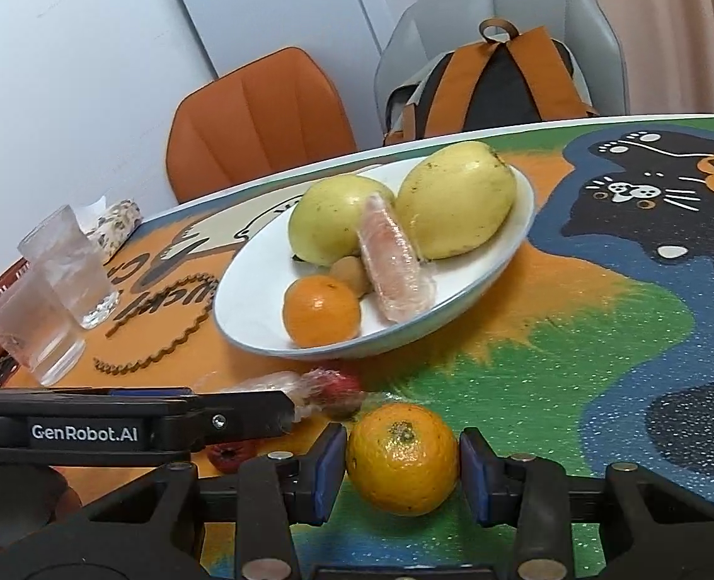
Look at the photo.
Query: the depth at the firm round orange mandarin at [402, 458]? Reply in plain English.
Result: The firm round orange mandarin at [402, 458] appears at a camera distance of 0.124 m.
Query: Between the firm round orange mandarin at [402, 458] and the spot at [617, 423], how far is it? Reply in plain English.
Result: The Euclidean distance from the spot at [617, 423] to the firm round orange mandarin at [402, 458] measures 0.097 m.
Query: Is the spot at [629, 483] nearer the camera than the spot at [651, 76] is? Answer yes or no.
Result: yes
Query: The spot at [629, 483] is how far from the spot at [531, 254]? Reply in plain English.
Result: Going straight from the spot at [531, 254] to the spot at [629, 483] covers 0.211 m.
Query: 2 m: is the spot at [193, 79] farther than that from the camera? Answer yes or no.
Result: no
Query: Where along the depth axis is the spot at [500, 498], counting from the camera? Reply in plain English.
Result: The camera sees the spot at [500, 498] at a depth of 0.088 m.
